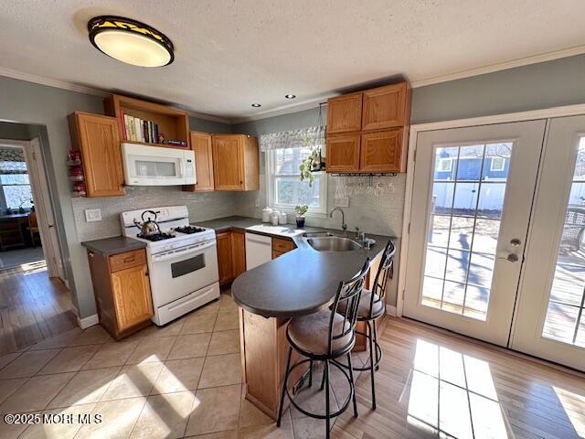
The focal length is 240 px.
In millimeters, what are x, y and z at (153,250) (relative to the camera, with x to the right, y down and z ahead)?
(-1365, 300, 2373)

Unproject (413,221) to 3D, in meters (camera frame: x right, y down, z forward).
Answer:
(1.22, 0.02, 2.45)

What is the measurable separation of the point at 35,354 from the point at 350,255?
2.94 metres

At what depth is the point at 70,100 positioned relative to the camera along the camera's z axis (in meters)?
2.31

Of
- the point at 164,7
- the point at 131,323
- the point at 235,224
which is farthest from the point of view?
the point at 235,224

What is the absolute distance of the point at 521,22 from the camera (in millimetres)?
1375

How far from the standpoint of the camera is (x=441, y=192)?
226 cm

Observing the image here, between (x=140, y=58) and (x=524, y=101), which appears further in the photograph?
(x=524, y=101)

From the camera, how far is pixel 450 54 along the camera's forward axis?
175 centimetres

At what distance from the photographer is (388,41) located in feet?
5.13

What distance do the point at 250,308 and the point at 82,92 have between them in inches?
108

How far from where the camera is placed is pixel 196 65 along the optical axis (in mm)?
1896

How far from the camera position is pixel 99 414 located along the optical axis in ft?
5.31

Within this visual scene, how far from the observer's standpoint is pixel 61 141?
7.48ft

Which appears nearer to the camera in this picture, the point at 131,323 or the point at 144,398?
the point at 144,398

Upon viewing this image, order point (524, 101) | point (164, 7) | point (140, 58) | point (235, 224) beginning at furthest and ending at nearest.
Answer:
point (235, 224), point (524, 101), point (140, 58), point (164, 7)

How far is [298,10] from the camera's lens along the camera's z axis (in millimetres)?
1269

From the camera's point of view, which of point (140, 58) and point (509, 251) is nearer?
point (140, 58)

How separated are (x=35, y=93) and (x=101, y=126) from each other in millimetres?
517

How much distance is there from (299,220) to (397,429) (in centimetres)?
211

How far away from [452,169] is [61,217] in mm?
3728

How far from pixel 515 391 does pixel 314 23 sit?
2.80 meters

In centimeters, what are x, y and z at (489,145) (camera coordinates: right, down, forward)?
(164, -61, 202)
